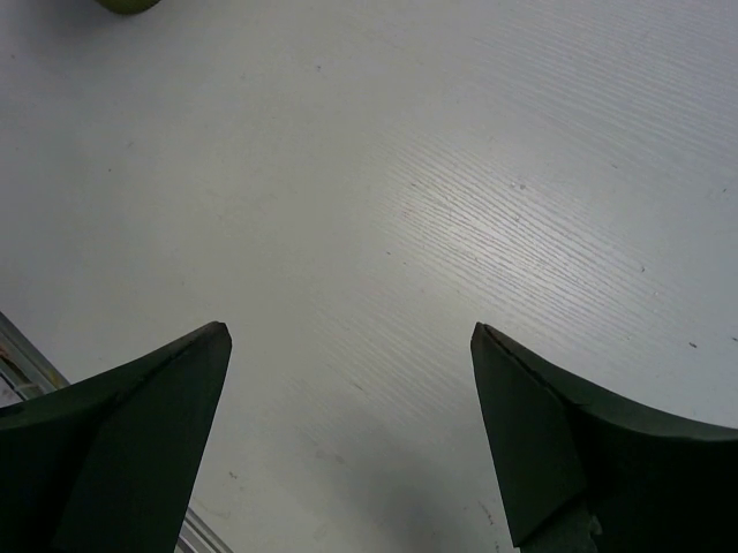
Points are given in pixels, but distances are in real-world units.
Q: Tell me the distance between point [420, 181] and point [203, 413]. Tell me briefly.
A: Roughly 24.0cm.
Q: Which object lies further away from the lens, point [548, 160] or point [203, 413]? Tell me briefly.
A: Farther: point [548, 160]
Q: Could you estimate how far point [264, 163] is from the camera? Answer in a sentence.
A: I'd say 36.4cm.
Q: At what distance from the camera does point [337, 528] appear? Answer in a sentence.
A: Point [337, 528] sits about 31.0cm away.
